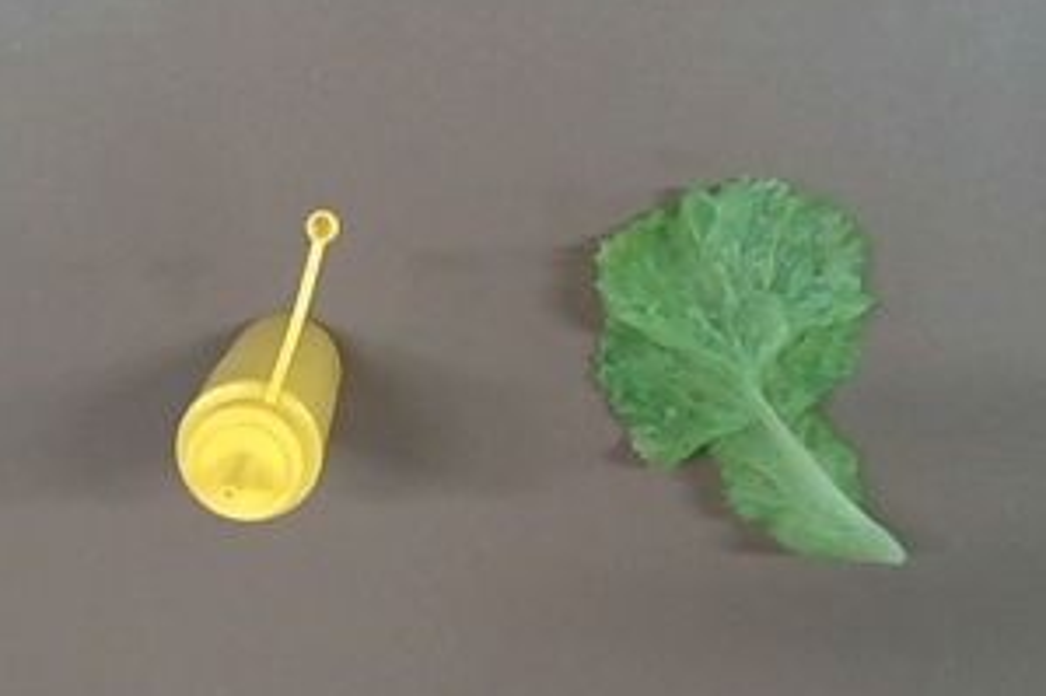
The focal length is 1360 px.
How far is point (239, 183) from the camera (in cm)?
55.8
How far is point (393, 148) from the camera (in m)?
0.552
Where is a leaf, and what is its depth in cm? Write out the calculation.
Pixel: (746, 344)
Endpoints: (716, 185), (757, 525)
Span in pixels = √((757 − 716)² + (525 − 185)²) = 342 px
Physical span ≈ 14.1 cm
Depth = focal length × physical span / span in pixels = 1360 × 14.1 / 342 = 56.1 cm
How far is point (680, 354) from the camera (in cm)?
54.8
